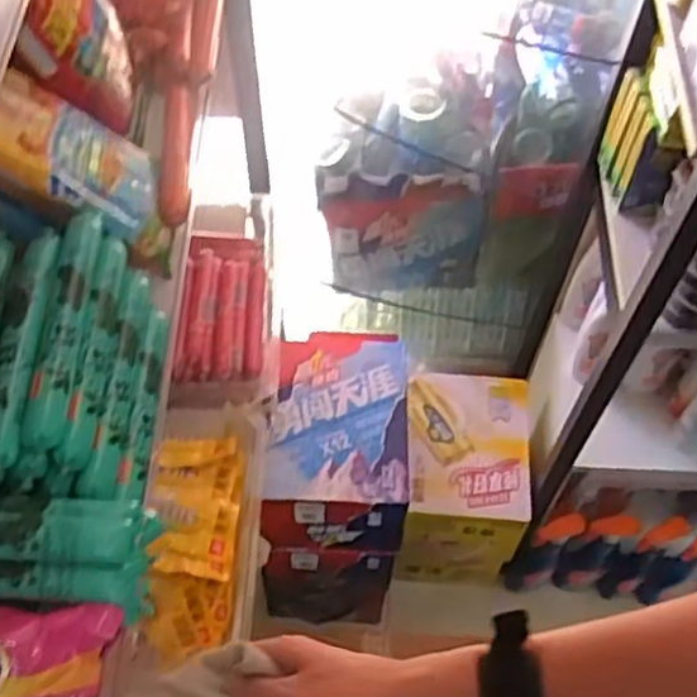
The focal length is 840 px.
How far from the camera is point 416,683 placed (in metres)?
0.488

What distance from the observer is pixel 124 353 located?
0.531 meters

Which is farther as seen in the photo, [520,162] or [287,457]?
[520,162]

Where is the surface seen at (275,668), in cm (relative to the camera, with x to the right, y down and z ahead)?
(-4.9, 21.2, 53.2)

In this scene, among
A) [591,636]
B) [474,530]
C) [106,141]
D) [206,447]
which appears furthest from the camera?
[474,530]

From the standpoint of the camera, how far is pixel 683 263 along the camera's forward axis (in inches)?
35.07

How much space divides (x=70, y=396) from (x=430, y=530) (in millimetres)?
901

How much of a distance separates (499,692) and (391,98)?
1.006 m

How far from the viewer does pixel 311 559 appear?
49.32 inches

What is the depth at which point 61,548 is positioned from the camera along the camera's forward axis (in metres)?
0.412

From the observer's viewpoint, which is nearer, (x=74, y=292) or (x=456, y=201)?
(x=74, y=292)

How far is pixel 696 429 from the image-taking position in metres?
1.208

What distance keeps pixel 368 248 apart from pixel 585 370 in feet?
1.421

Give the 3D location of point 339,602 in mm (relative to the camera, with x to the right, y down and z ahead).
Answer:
(-16, 447, 1423)

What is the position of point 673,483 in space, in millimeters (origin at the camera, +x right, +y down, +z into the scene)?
(480, 204, 1233)

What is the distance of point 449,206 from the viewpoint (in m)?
1.410

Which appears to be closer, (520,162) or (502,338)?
(520,162)

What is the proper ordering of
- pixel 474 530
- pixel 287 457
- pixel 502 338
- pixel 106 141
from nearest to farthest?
1. pixel 106 141
2. pixel 287 457
3. pixel 474 530
4. pixel 502 338

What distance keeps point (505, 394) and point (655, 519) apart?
362 mm

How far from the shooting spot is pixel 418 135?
134.4cm

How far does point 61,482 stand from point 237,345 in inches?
14.82

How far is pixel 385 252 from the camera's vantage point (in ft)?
4.900

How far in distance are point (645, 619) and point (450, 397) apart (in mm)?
914
